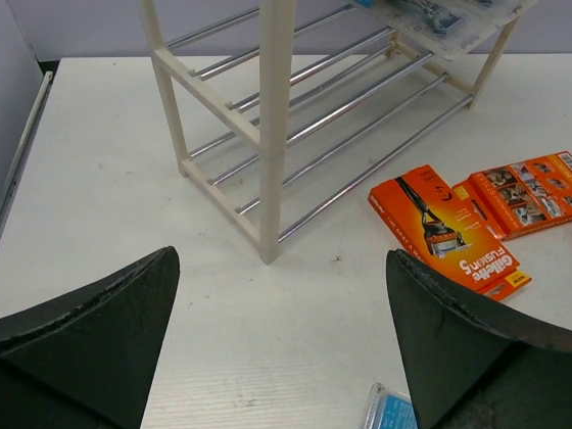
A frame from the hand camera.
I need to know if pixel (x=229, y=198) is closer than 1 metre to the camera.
Yes
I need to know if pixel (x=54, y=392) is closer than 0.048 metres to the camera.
No
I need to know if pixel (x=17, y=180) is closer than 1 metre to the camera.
Yes
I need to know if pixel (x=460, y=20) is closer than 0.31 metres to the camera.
No
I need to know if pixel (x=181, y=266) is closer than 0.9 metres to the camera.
Yes
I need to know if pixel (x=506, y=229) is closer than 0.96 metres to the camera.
Yes
